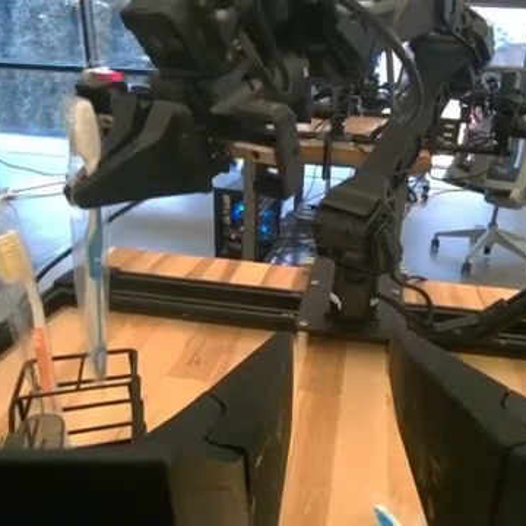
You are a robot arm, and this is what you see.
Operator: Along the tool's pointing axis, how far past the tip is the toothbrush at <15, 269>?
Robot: 17.3 cm
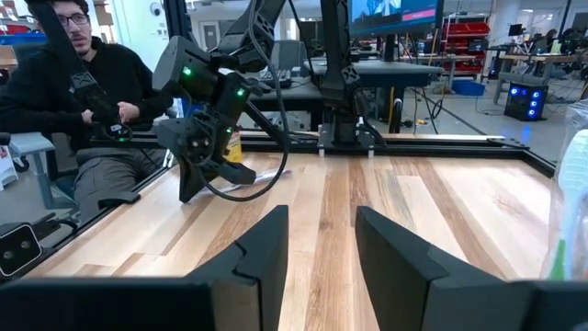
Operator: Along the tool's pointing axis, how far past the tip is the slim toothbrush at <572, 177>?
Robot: 4.0 cm
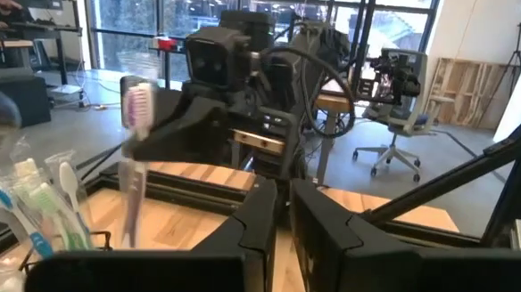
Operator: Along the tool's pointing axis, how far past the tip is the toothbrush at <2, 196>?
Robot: 12.5 cm
